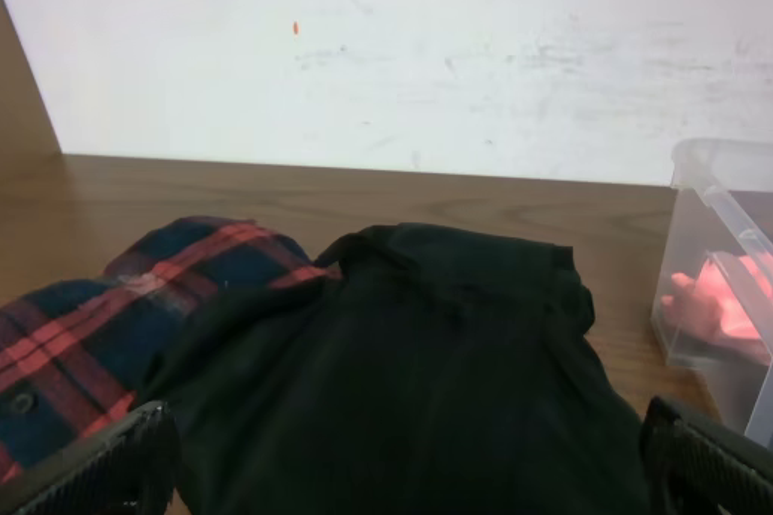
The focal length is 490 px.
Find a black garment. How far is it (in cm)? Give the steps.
Location: (412, 373)
Endpoints: (151, 371), (605, 371)
Size in the image = 605 - 151 = 454 px
True size ~ 25.5 cm
Distance = focal length * true size / size in the image = 490 * 25.5 / 454 = 27.5 cm
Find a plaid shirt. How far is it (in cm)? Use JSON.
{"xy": [54, 342], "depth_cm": 27.0}
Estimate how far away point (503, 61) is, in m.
0.529
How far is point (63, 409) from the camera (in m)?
0.243
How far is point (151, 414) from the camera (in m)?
0.092
